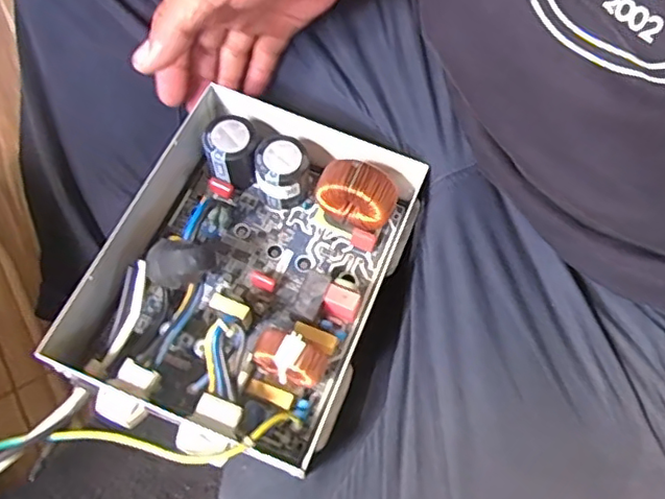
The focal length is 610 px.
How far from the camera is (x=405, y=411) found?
1.143 feet

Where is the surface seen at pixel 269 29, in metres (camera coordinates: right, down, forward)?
(-0.040, -0.141, 0.393)

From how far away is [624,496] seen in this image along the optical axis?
0.340 metres

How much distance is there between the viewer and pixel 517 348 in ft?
1.147

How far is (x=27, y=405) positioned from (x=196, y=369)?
0.760ft

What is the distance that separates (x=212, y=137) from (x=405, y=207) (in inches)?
5.38

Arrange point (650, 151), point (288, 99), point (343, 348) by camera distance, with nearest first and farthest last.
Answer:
1. point (650, 151)
2. point (343, 348)
3. point (288, 99)

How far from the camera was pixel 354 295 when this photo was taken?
375 mm

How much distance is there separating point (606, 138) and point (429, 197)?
12.1 centimetres

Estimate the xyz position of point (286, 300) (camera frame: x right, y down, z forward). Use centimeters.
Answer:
(-3.0, 3.3, 39.9)

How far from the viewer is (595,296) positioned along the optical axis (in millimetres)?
363

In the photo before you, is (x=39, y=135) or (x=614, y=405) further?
(x=39, y=135)

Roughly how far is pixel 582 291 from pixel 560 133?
0.108 m

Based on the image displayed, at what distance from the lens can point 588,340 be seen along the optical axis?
0.356 metres

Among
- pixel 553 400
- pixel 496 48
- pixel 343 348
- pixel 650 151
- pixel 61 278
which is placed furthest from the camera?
pixel 61 278

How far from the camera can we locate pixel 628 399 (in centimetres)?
35.2

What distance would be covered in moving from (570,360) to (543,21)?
0.189 metres

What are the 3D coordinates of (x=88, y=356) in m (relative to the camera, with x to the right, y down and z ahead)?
(-0.150, 0.066, 0.380)

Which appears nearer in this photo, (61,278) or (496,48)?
(496,48)

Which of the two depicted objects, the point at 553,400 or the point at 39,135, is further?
the point at 39,135

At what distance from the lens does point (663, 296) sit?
34.9cm

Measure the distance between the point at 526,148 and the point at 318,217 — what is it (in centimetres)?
15.6

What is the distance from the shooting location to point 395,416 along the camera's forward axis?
351 mm
